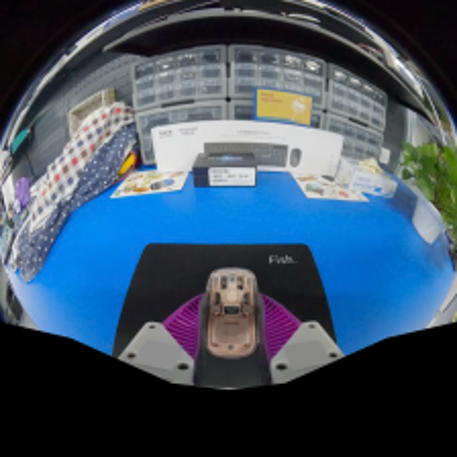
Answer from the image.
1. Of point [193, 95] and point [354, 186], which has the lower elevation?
Point [354, 186]
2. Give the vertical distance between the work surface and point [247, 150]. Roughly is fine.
6 centimeters
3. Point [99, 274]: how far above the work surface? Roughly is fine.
0 centimeters
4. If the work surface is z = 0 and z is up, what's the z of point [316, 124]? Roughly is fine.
15 centimeters
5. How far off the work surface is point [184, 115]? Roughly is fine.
17 centimeters
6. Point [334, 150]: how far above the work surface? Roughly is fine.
9 centimeters
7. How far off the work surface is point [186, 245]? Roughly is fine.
0 centimeters
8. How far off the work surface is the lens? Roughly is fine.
20 centimeters
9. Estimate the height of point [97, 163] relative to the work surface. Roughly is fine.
10 centimeters
